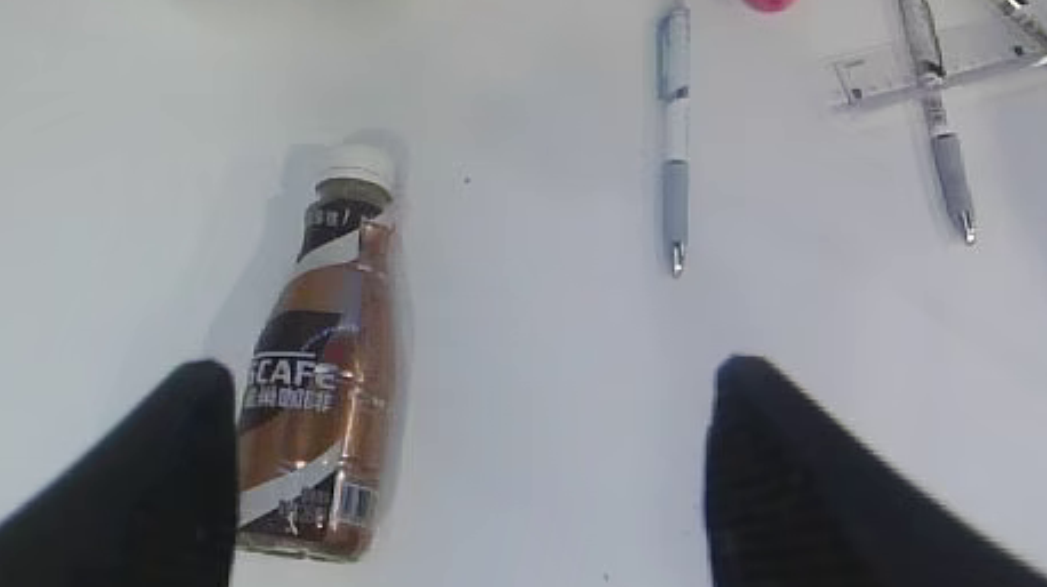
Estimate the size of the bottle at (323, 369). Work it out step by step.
Physical size ≈ 16.4 cm
Edge pixels: (297, 553), (355, 146)
Size in the image = √((355 - 297)² + (553 - 146)²) = 411 px
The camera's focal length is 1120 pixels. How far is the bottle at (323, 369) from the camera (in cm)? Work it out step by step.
Distance from the camera = focal length · physical size / size in the image = 1120 · 16.4 / 411 = 44.7 cm
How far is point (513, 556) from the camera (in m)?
0.467
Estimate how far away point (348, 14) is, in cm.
53.7
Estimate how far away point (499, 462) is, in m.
0.478
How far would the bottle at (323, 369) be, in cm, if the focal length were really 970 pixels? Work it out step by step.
Distance from the camera = focal length · physical size / size in the image = 970 · 16.4 / 411 = 38.7 cm
